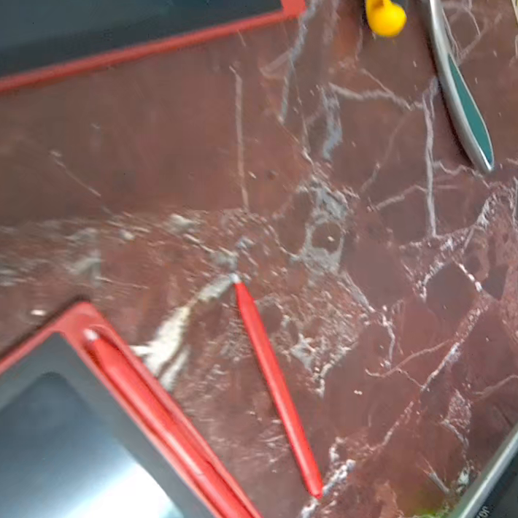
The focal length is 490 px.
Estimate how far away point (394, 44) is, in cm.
29.8
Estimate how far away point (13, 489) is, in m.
0.176
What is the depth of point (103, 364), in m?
0.194
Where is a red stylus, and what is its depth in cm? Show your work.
Location: (252, 321)
Edge pixels: (235, 275), (319, 496)
Size in pixels = sqrt((319 - 235)^2 + (496 - 275)^2) = 236 px
Real size ≈ 11.7 cm
Depth = focal length * real size / size in pixels = 490 * 11.7 / 236 = 24.3 cm
